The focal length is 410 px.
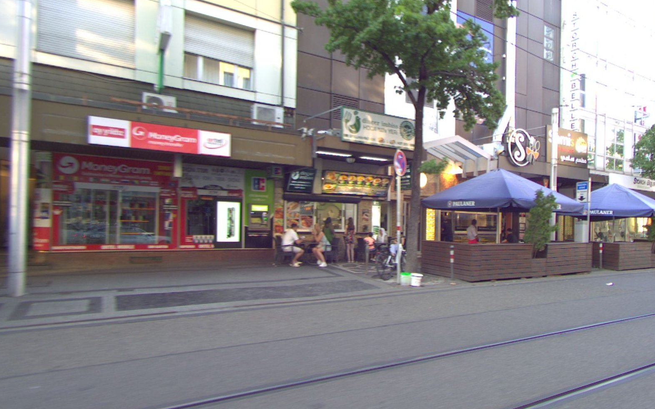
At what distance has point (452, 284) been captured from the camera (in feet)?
32.7

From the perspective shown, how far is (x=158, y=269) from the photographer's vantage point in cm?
1097

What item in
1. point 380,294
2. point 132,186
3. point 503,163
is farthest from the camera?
point 503,163

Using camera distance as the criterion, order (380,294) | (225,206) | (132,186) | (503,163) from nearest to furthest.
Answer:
(380,294)
(132,186)
(225,206)
(503,163)

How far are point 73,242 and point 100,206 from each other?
111 cm

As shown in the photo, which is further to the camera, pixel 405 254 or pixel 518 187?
pixel 518 187

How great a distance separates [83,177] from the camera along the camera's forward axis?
37.3 ft

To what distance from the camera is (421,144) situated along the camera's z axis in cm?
1397

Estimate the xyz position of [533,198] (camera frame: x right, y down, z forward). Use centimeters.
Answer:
(618, -18, 1191)

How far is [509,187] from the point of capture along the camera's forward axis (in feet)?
40.6

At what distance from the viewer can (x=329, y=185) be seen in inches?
567

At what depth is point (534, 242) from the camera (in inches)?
469

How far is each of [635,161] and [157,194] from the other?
2207 centimetres

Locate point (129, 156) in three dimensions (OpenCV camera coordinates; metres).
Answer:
(-5.48, -1.27, 11.90)

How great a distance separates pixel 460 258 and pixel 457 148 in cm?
617

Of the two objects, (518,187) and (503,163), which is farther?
(503,163)

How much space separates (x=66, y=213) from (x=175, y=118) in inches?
177

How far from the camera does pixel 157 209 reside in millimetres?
12342

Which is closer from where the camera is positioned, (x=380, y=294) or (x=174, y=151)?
(x=380, y=294)

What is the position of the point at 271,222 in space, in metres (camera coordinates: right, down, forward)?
(-1.81, 0.57, 13.64)

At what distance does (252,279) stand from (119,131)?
4.34 m

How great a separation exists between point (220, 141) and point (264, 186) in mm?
3422

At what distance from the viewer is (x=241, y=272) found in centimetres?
1091
